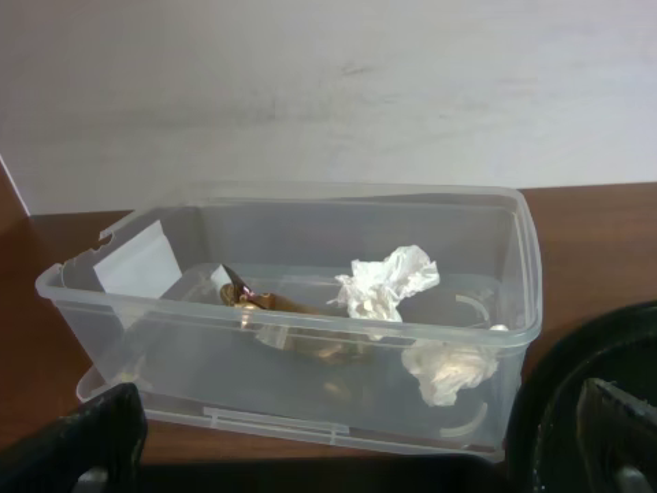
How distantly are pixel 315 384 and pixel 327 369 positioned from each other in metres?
0.02

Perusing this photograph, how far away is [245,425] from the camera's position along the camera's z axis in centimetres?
30.1

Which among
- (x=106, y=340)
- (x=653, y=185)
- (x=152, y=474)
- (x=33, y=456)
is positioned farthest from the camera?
(x=653, y=185)

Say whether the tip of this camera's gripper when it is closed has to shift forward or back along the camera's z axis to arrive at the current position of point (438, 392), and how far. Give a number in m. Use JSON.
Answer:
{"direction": "forward", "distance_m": 0.153}

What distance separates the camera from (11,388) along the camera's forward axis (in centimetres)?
37.7

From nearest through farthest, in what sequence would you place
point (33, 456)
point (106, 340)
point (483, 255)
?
point (33, 456) → point (106, 340) → point (483, 255)

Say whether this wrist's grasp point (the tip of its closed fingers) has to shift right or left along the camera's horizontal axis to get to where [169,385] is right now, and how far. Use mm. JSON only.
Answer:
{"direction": "left", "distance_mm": 119}

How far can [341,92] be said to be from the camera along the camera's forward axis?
1.853ft

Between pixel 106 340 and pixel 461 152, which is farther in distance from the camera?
pixel 461 152

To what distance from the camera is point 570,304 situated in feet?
1.20

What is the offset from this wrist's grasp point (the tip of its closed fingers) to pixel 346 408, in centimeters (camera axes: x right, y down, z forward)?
(0.5, 6.8, 18.3)

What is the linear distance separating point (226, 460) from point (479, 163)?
47.1 centimetres

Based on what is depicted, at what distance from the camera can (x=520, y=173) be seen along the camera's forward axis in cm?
58.2

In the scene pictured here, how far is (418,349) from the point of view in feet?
0.75

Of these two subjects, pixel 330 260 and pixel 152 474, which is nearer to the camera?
pixel 152 474

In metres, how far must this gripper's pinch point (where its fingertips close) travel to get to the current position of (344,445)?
0.21

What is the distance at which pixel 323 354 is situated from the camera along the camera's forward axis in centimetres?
25.0

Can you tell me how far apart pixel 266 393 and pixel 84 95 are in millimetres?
522

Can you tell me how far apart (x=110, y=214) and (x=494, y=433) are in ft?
2.04

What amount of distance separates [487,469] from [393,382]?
0.242ft

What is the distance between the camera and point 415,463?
25.8cm

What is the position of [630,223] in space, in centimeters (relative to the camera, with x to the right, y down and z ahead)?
(33.9, -2.5, 47.1)

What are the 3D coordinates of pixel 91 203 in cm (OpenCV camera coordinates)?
(-35.4, -6.5, 69.4)

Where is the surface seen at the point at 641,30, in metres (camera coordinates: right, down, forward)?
(0.361, -0.250, 0.482)

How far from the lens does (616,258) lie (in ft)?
1.37

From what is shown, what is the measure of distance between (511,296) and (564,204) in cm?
26.3

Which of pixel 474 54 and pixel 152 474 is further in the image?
pixel 474 54
